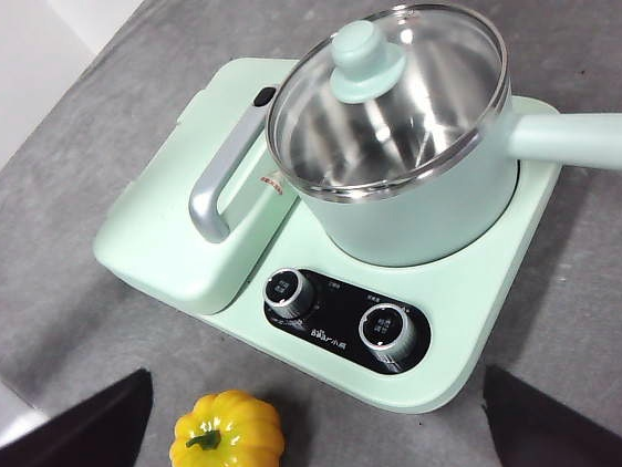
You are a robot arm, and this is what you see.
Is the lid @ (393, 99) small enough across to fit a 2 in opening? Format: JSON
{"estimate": false}

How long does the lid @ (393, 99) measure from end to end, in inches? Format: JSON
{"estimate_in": 6.0}

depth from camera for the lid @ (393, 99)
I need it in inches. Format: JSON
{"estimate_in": 11.8}

